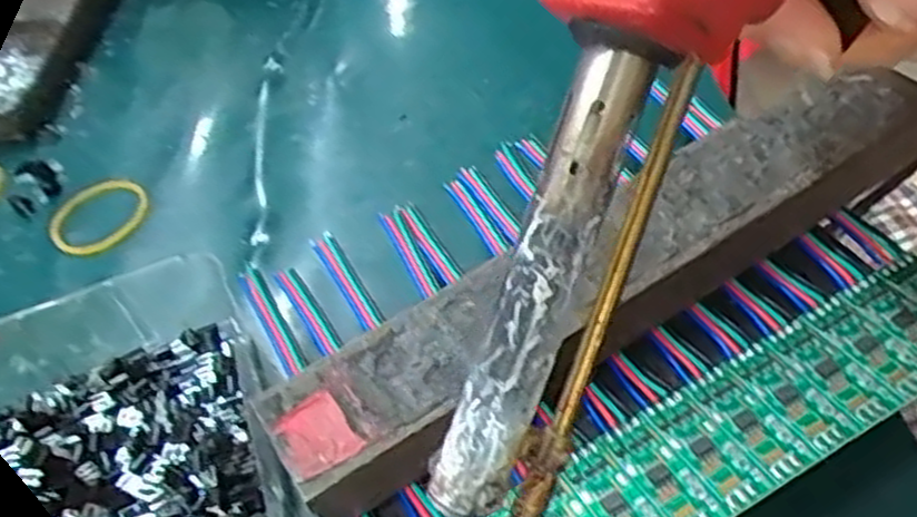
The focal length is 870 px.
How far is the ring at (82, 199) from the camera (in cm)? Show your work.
Edge pixels: (53, 245), (145, 190)
Actual span ≈ 3.7 cm
Span in pixels = sqrt((145 - 53)^2 + (245 - 190)^2) = 107 px
Depth = focal length * actual span / span in pixels = 870 * 3.7 / 107 = 30.1 cm
